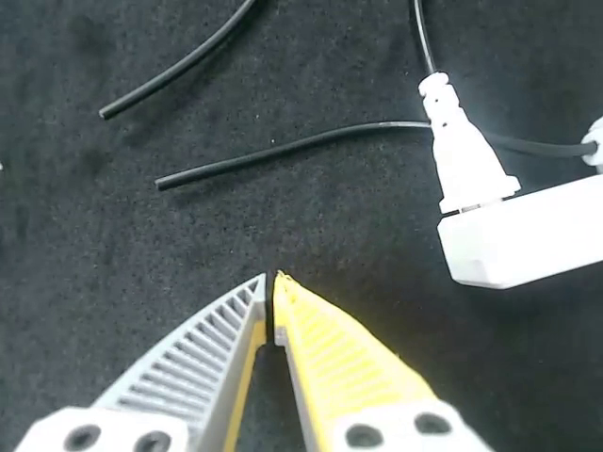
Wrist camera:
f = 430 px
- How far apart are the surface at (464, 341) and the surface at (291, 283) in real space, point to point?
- around 5.8 centimeters
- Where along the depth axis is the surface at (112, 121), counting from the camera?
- around 14.0 centimeters
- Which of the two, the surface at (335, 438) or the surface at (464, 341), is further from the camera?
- the surface at (464, 341)
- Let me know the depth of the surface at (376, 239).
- around 13.6 centimeters
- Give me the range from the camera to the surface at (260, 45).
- around 14.2 centimeters
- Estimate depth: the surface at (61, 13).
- around 14.4 centimeters
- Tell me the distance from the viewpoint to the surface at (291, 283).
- around 12.2 centimeters
